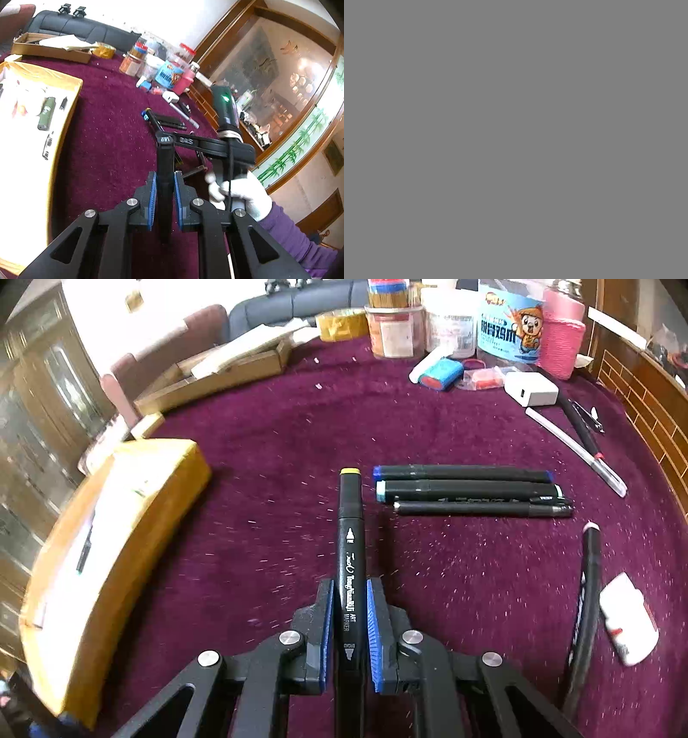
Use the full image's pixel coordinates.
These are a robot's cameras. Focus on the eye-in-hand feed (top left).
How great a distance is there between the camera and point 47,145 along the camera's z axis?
5.10 inches

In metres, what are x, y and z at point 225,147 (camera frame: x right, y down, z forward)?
(0.066, 0.010, 0.160)

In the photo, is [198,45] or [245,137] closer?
[245,137]

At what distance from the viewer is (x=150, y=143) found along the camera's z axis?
0.956ft

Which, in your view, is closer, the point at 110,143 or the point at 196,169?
the point at 110,143

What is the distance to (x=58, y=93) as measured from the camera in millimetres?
194

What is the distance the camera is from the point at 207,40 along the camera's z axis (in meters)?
1.428

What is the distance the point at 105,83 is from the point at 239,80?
4.530 feet

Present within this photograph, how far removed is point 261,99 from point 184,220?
1.354m

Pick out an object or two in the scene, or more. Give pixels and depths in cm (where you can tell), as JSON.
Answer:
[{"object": "black marker", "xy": [165, 158], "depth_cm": 10.4}, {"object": "green lighter", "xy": [47, 114], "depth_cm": 14.6}, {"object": "yellow cardboard box", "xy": [65, 109]}]

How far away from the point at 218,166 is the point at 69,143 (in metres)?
0.227

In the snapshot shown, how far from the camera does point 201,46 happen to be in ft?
4.884

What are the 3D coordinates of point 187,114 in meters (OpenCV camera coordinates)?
(0.061, -0.101, 0.540)

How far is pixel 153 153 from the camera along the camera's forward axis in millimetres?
276

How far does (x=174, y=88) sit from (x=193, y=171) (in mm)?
453

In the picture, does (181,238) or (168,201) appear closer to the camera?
(168,201)

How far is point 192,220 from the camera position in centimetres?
6.7

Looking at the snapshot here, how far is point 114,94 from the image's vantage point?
13.14 inches
